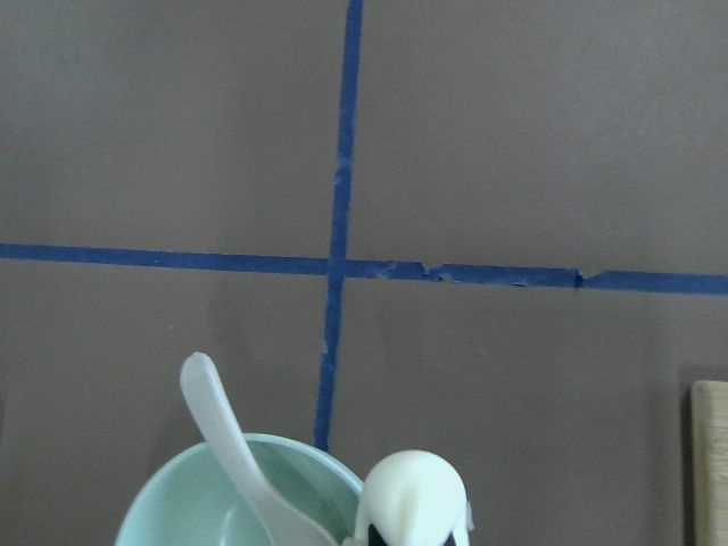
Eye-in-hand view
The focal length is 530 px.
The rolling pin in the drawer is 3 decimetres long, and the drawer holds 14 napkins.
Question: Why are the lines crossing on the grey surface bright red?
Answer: They aren't red; they're blue

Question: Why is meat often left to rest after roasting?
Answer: Resting helps the meat keep its juices when it is cut.

Question: Find the depth of the bowl near 182,519. Give it in meters.
Answer: 0.254

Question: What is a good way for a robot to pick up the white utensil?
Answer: Grip its raised handle end

Question: From the camera's point of view, is the spot near 411,495 or the spot at pixel 570,484 farther away?
Answer: spot at pixel 570,484

Question: i need the depth for the spot at pixel 267,501
Give it in meters.
Answer: 0.243

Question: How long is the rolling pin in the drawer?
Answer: The rolling pin is 3 decimetres long.

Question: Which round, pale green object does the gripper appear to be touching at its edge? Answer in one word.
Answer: Bowl

